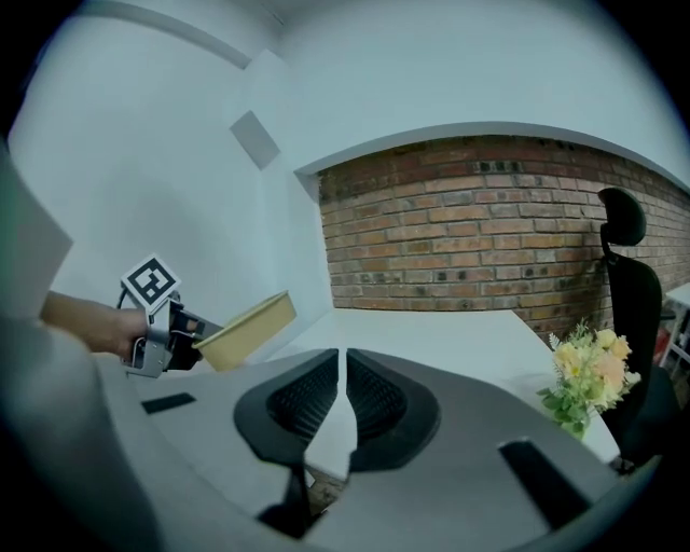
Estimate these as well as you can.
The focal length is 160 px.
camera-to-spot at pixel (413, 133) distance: 42 cm.
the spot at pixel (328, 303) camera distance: 81 cm.
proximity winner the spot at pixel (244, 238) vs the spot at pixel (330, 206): The spot at pixel (244, 238).
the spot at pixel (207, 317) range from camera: 44 cm.
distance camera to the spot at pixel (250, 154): 57 cm.
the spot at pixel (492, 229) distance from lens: 48 cm.
